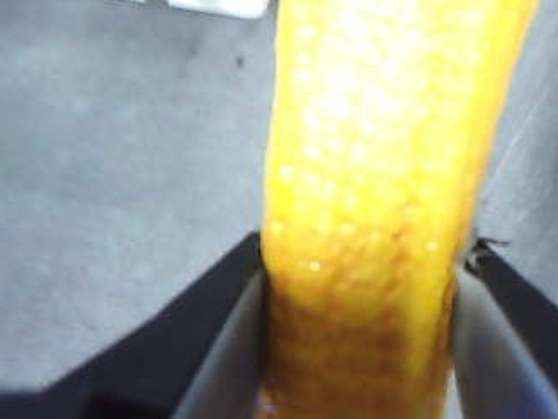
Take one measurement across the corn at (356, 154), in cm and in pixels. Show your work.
Real size ≈ 3.8 cm
Edge pixels: (269, 146), (484, 167)
Size in pixels = √((484 − 269)² + (167 − 146)²) = 216 px
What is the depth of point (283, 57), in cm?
13.1
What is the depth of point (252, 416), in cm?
14.2
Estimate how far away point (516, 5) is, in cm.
12.3
